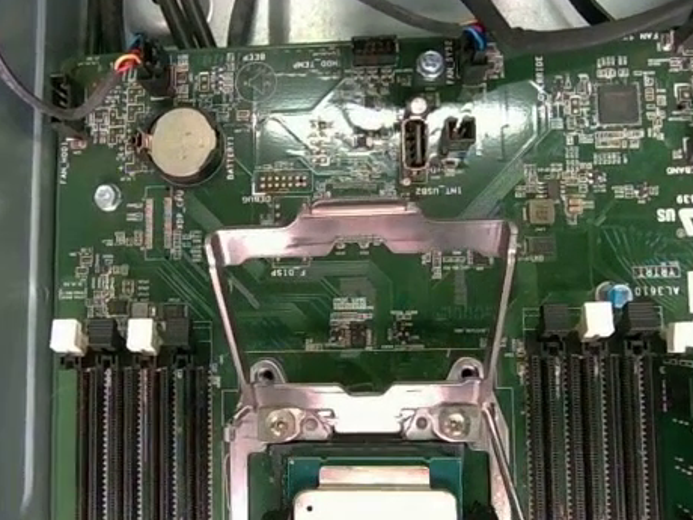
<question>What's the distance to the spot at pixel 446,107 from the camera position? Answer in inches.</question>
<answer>6.7</answer>
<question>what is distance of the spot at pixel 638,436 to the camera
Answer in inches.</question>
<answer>6.1</answer>
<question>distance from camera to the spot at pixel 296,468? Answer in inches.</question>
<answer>6.0</answer>
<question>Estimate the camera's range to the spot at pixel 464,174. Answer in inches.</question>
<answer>6.7</answer>
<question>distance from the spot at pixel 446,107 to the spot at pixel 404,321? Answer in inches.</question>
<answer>2.4</answer>
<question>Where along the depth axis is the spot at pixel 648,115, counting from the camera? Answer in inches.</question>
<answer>6.6</answer>
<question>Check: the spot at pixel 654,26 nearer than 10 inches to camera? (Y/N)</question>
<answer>Y</answer>
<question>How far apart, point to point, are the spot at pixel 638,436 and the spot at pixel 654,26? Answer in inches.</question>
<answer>4.4</answer>
